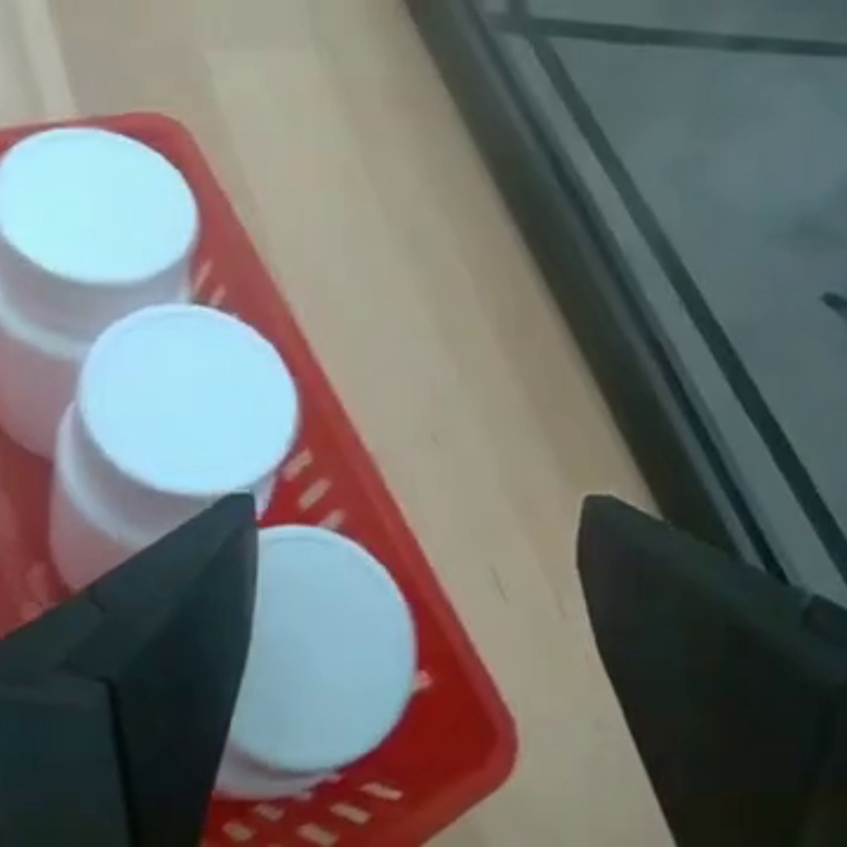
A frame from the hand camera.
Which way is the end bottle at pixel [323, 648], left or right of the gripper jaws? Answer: left
